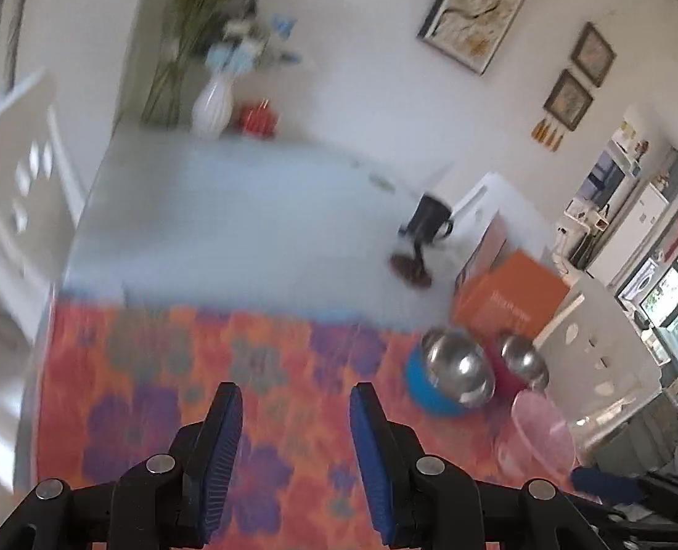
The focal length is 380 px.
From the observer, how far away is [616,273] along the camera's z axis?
3.974m

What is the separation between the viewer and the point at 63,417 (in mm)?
223

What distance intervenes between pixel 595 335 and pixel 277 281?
720mm

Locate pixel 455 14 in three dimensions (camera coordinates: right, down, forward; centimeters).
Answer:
(32.4, -67.5, 78.0)

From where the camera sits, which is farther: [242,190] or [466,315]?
[242,190]

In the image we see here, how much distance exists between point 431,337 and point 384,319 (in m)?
0.097

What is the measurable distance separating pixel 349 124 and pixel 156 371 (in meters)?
0.834

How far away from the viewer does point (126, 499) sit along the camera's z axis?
0.057m

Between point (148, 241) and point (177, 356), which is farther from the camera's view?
point (148, 241)

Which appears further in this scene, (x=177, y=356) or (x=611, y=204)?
(x=611, y=204)

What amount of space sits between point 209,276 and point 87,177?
43.0cm

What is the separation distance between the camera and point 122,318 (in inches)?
12.66

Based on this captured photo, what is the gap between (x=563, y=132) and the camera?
1.181 meters

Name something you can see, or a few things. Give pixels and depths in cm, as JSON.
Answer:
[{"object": "flowered cloth", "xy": [187, 378], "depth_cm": 30.9}]

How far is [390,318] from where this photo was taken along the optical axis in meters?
0.521

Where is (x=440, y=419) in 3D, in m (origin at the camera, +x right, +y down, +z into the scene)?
(0.121, 0.164, 0.406)

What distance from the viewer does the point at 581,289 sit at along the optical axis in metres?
0.770

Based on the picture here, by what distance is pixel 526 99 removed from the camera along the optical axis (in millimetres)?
1043
